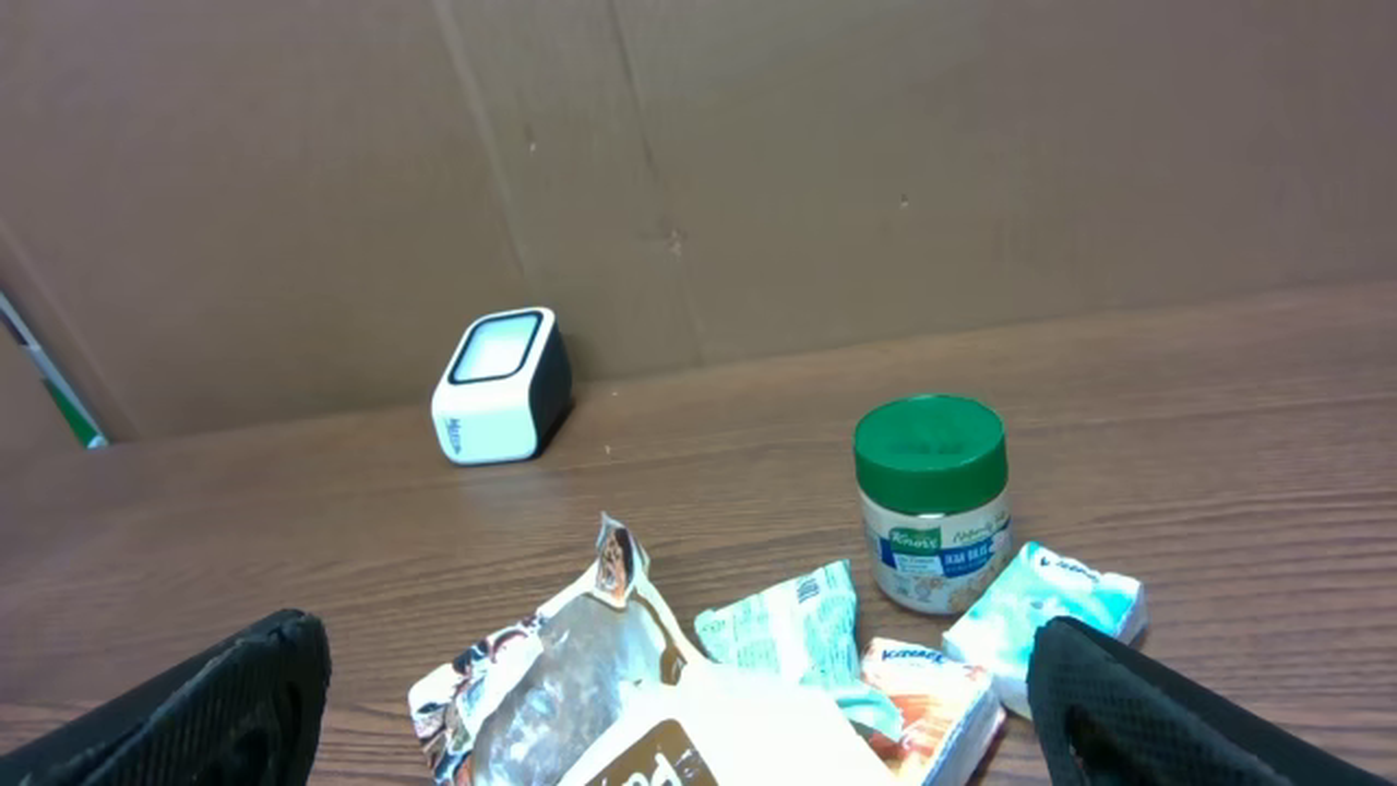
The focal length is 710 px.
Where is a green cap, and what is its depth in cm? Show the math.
Position in the image: (928, 439)
Edges: (857, 459), (1005, 449)
Span in pixels = √((1005 - 857)² + (459 - 449)²) = 148 px
True span ≈ 6.2 cm
Distance from the camera = focal length · true span / span in pixels = 710 · 6.2 / 148 = 29.7 cm
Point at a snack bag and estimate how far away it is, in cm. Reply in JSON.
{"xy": [939, 688], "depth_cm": 26.4}
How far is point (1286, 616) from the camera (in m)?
0.288
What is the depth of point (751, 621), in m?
0.322
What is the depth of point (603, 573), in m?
0.353
